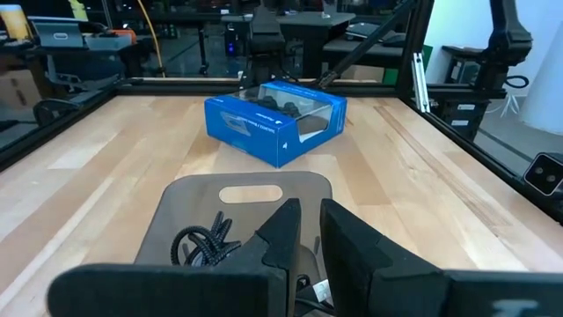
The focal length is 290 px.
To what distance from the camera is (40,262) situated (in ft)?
0.869

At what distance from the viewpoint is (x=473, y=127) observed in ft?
2.571

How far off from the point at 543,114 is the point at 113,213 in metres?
3.596

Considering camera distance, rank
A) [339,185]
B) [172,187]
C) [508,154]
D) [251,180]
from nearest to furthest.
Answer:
[172,187] → [251,180] → [339,185] → [508,154]

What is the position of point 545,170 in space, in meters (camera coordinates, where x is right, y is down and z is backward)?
(0.334, 0.012, -0.360)

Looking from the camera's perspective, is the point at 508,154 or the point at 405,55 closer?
the point at 405,55

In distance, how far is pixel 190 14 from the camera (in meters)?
3.256

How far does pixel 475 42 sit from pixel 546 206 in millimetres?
3226

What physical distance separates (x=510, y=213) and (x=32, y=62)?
3.620 meters

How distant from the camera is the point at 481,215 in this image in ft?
1.125

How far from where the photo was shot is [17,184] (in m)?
0.372

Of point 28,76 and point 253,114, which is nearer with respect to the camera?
point 253,114

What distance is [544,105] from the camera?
266.2 centimetres

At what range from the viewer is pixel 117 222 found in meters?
0.315

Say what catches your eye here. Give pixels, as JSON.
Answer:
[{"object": "black coil", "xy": [204, 248]}]

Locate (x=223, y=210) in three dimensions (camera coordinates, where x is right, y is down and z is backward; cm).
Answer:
(-5.9, 4.7, -27.3)

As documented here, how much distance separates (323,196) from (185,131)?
36.2 centimetres

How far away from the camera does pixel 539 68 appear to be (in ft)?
8.863
